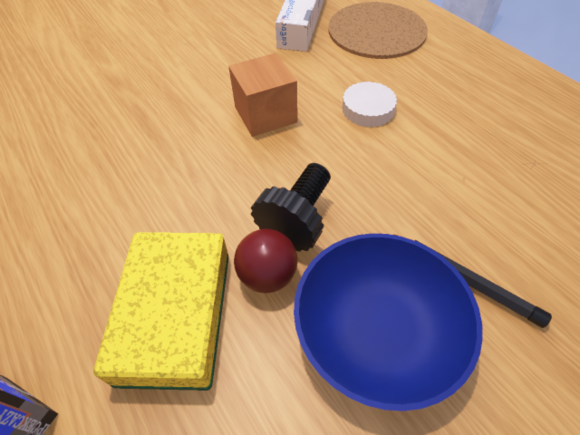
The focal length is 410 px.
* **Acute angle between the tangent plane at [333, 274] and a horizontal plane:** 47 deg
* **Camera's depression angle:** 54 deg
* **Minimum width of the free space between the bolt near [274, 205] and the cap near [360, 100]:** 3.3 inches
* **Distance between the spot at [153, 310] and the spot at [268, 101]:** 7.3 inches
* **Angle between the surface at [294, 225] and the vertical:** 0 deg
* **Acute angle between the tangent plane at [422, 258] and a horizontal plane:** 62 deg
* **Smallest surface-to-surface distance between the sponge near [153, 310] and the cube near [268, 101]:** 4.6 inches
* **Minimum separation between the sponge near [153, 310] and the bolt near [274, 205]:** 1.0 inches
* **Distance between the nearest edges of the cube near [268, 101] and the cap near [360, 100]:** 1.7 inches
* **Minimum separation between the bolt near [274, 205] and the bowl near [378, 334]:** 0.4 inches
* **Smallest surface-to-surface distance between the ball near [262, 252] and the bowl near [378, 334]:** 0.3 inches
